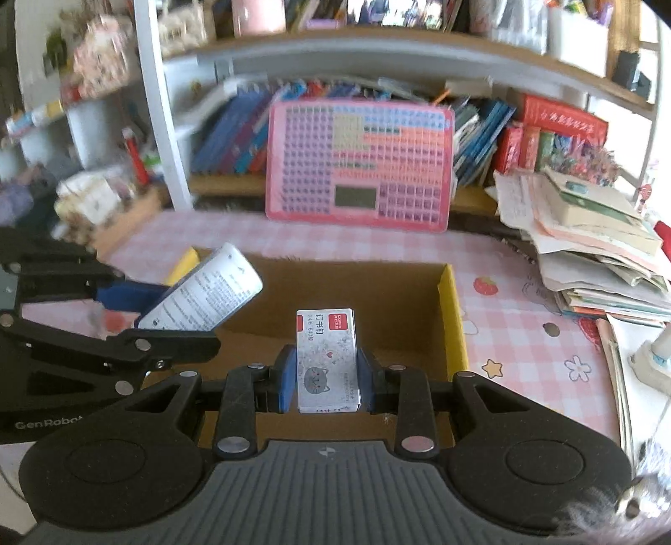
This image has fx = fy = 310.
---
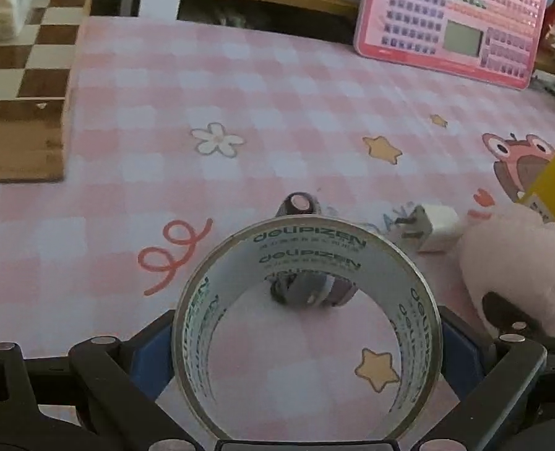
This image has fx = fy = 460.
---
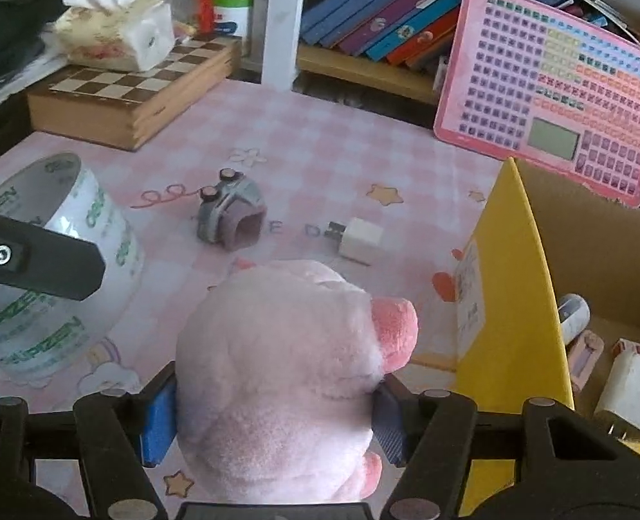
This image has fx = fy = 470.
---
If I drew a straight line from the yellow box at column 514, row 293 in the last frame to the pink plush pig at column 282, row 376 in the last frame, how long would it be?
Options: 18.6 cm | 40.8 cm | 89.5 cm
18.6 cm
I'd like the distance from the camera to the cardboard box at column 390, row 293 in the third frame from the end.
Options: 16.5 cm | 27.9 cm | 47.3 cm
27.9 cm
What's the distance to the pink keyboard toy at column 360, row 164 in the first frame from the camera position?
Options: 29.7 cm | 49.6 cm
49.6 cm
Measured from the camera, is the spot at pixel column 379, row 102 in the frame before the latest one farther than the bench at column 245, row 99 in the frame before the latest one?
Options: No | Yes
Yes
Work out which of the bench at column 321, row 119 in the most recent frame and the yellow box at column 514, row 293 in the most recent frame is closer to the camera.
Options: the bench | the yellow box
the yellow box
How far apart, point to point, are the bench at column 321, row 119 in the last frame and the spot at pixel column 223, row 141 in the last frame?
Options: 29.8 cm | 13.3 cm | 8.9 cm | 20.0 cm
13.3 cm
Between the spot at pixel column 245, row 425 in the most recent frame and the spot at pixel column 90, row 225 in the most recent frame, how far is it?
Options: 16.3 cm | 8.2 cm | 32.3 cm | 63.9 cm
8.2 cm
